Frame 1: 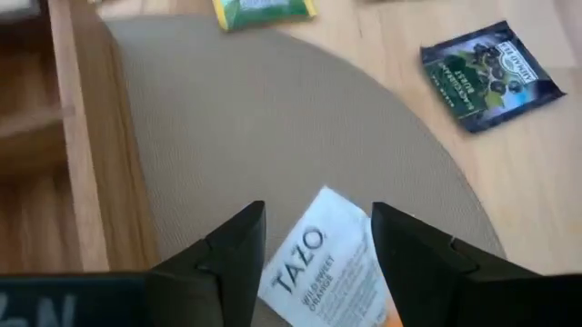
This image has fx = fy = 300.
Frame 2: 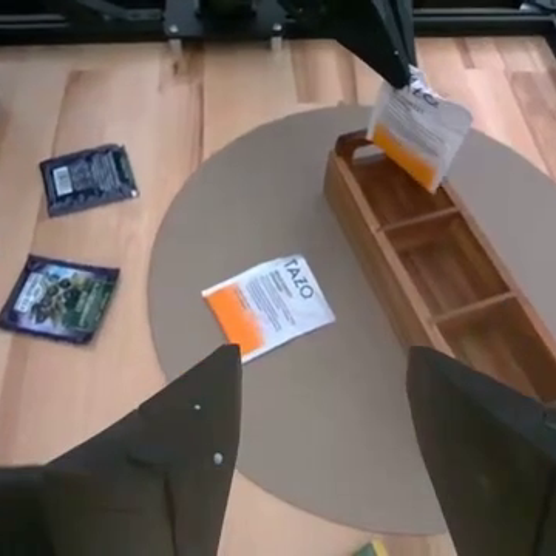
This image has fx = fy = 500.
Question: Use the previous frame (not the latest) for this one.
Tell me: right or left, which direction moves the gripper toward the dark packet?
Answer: Right.

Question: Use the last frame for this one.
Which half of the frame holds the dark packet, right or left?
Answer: Left.

